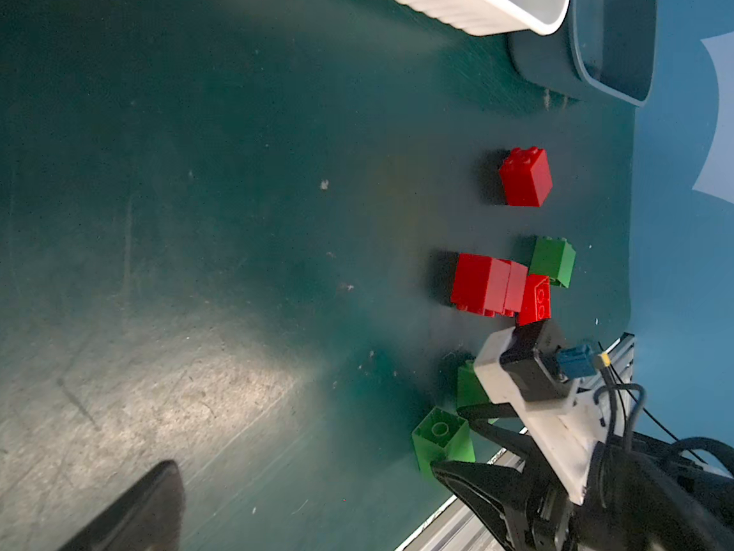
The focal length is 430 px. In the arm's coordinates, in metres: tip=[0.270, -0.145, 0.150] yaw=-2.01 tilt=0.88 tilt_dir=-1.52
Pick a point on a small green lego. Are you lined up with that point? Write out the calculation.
Small green lego: pixel (554, 252)
Going straight down, the gripper lands at: (160, 327)
Offset right in the image ≈ 0.367 m
Offset up in the image ≈ -0.009 m (as if seen from straight overhead; perspective puts the point's pixel above the landing spot)
Image right, in the arm's axes = (cos(yaw), sin(yaw)) = (cos(-2.01), sin(-2.01)) = (-0.425, -0.905)
Image up, in the arm's axes = (-sin(yaw), cos(yaw)) = (0.905, -0.425)
Move = offset right × image right + offset up × image up = 0.367 × (-0.425, -0.905) + (-0.009) × (0.905, -0.425) = (-0.164, -0.328) m
Goal = tip + move = (0.270, -0.145) + (-0.164, -0.328) = (0.106, -0.473) m
Distance to move = √((-0.164)² + (-0.328)²) = 0.367 m
Lined up (within 0.02 m)? 0.367 ≥ 0.02, so no
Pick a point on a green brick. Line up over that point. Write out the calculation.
Green brick: pixel (443, 431)
Going straight down, the gripper lands at: (160, 327)
Offset right in the image ≈ 0.190 m
Offset up in the image ≈ -0.117 m
Image right, in the arm's axes = (cos(yaw), sin(yaw)) = (cos(-2.01), sin(-2.01)) = (-0.425, -0.905)
Image up, in the arm's axes = (-sin(yaw), cos(yaw)) = (0.905, -0.425)
Move = offset right × image right + offset up × image up = 0.190 × (-0.425, -0.905) + (-0.117) × (0.905, -0.425) = (-0.187, -0.122) m
Goal = tip + move = (0.270, -0.145) + (-0.187, -0.122) = (0.083, -0.267) m
Distance to move = √((-0.187)² + (-0.122)²) = 0.223 m
Lined up before moving (within 0.02 m)? 0.223 ≥ 0.02, so no
